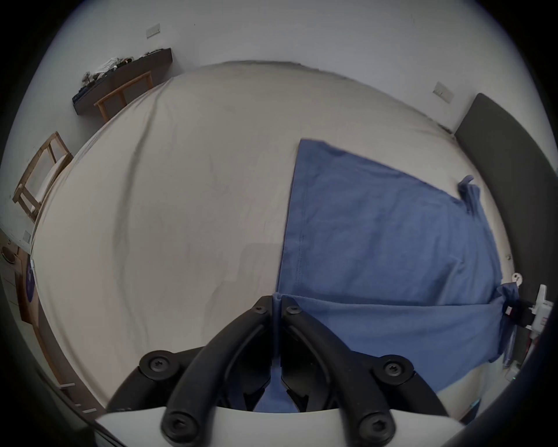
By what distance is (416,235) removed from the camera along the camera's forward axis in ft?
0.65

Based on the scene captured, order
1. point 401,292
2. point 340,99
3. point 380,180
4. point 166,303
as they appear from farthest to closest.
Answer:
point 340,99 > point 380,180 > point 401,292 > point 166,303

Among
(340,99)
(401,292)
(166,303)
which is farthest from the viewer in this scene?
(340,99)

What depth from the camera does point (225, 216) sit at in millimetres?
187

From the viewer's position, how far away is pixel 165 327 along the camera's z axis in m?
0.12

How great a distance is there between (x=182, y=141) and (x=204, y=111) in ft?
0.45

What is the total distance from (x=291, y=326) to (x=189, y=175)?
232mm

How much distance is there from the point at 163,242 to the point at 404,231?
0.32 m

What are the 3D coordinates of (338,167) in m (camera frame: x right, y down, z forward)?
(0.095, -0.091, 0.245)

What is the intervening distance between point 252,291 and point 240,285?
0.044 feet

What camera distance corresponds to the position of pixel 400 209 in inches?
8.55

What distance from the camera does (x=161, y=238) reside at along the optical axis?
0.542 ft

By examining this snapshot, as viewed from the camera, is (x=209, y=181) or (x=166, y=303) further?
(x=209, y=181)

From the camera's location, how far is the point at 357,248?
180 mm

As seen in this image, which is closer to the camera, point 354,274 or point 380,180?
point 354,274

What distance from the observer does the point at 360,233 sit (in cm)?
19.0

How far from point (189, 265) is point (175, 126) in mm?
332

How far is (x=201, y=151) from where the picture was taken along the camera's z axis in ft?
0.79

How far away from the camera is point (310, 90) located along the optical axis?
45.1cm

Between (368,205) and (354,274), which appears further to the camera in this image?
(368,205)

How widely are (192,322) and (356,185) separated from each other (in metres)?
0.27

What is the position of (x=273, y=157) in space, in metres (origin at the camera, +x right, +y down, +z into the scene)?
(-0.010, -0.103, 0.242)

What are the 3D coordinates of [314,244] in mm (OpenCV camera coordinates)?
(38, 22, 178)
